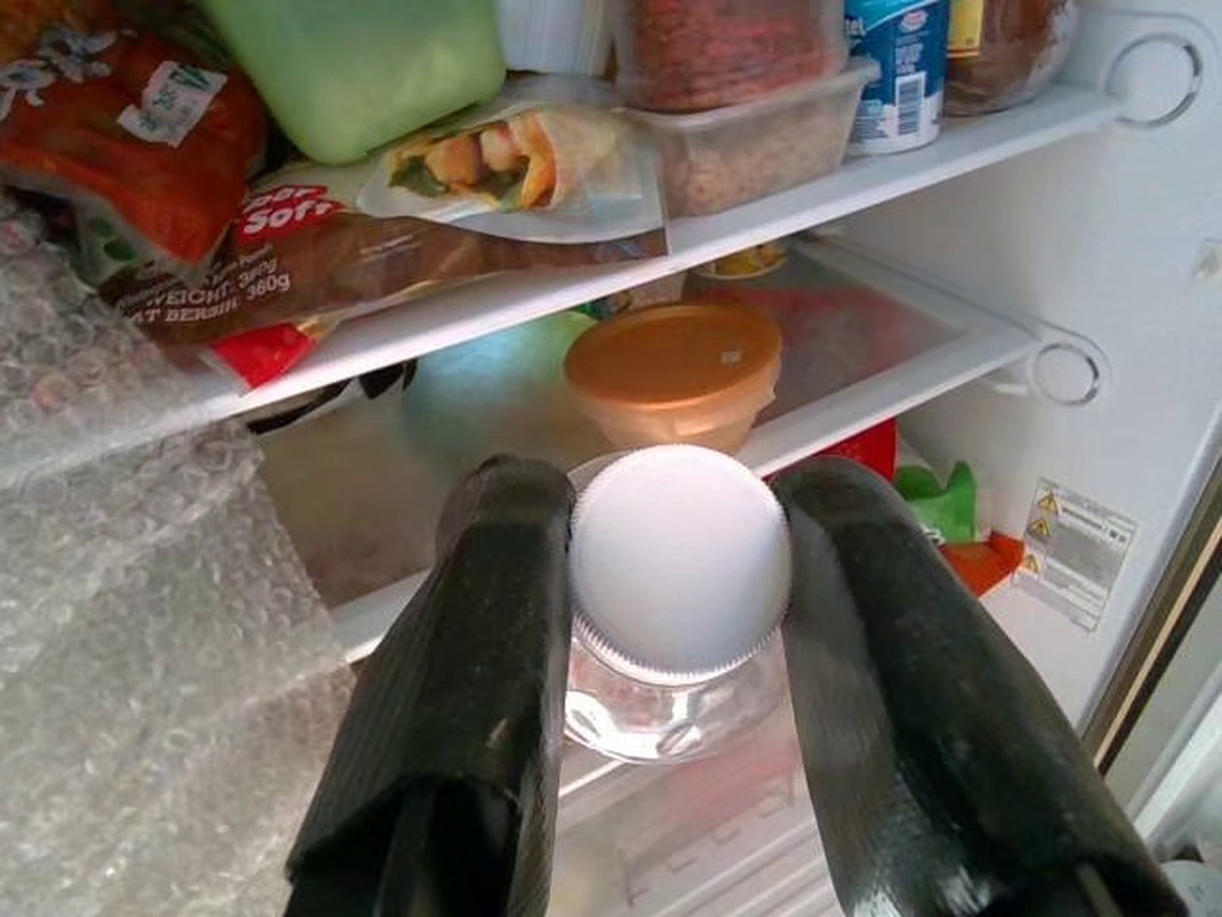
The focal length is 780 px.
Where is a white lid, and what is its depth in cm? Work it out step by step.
Position in the image: (680, 535)
Endpoints: (679, 446), (679, 682)
Size in pixels = 682 - 446 = 236 px
Real size ≈ 2.8 cm
Depth = focal length * real size / size in pixels = 780 * 2.8 / 236 = 9.3 cm
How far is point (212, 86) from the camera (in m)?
0.297
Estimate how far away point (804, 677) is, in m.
0.087
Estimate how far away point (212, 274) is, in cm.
28.3
